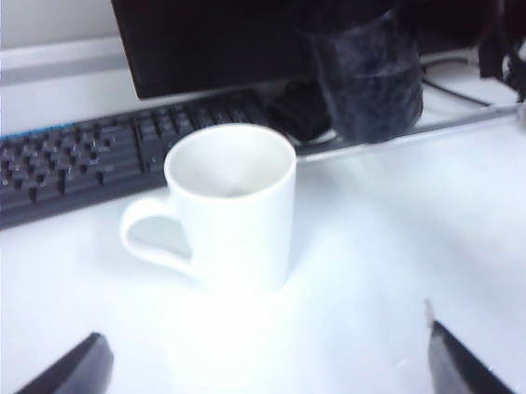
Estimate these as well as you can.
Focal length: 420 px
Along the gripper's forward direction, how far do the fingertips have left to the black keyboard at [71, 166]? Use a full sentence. Measured along the approach axis, the fingertips are short of the black keyboard at [71, 166] by 12.1 inches.
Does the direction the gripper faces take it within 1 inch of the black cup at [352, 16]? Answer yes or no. No.
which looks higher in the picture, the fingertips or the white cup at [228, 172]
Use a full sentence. In the picture, the white cup at [228, 172] appears higher than the fingertips.
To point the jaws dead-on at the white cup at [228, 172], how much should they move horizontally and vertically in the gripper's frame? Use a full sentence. Aligning the claw with the white cup at [228, 172] in the end effector's frame takes 2.1 inches left and 3.2 inches down.
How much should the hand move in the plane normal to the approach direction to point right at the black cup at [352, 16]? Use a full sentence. The alignment correction needed for the black cup at [352, 16] in the gripper's frame is 1.4 inches right and 1.4 inches up.
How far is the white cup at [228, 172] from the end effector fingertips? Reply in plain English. Straight-line range from the fingertips to the white cup at [228, 172]: 9.5 inches.
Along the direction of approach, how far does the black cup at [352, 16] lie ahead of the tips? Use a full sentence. The approach-axis offset between the TCP and the black cup at [352, 16] is 8.4 inches.
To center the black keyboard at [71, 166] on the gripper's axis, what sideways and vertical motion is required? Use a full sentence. The alignment correction needed for the black keyboard at [71, 166] in the gripper frame is 9.0 inches left and 4.8 inches down.
